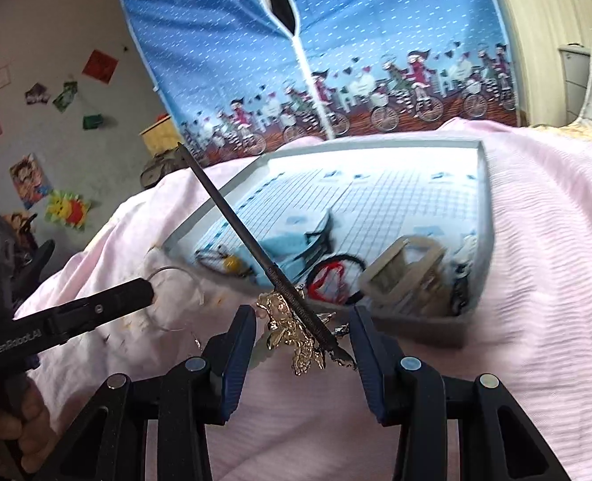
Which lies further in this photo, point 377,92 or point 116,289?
point 377,92

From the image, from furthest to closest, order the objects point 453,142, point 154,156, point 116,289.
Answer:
1. point 154,156
2. point 453,142
3. point 116,289

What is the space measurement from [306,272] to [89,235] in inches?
86.54

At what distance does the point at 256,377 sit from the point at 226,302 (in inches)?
3.74

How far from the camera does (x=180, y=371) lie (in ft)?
0.232

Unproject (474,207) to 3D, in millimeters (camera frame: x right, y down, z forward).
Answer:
(168, -32, 217)

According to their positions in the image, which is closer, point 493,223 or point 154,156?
point 493,223

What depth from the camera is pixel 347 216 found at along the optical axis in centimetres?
27.8

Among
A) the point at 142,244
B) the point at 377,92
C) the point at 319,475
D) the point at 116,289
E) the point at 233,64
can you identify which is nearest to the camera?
the point at 319,475

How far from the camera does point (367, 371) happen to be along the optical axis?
0.081 meters

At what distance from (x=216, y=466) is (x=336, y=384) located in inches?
3.48

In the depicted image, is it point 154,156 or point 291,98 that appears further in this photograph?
point 154,156

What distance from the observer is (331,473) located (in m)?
0.096

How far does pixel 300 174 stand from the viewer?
0.398 metres

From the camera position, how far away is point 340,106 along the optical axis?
0.892 metres

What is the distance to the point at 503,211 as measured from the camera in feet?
0.625

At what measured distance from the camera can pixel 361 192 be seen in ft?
0.996

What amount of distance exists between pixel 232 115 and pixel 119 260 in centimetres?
88.5

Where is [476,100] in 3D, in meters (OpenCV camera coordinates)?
(0.631, -0.495, 0.711)

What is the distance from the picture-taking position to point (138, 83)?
6.492 feet

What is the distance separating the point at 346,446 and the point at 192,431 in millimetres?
95

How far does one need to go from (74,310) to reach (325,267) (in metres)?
0.189

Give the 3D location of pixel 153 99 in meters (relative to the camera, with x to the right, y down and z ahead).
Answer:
(-1.388, -1.369, 2.130)
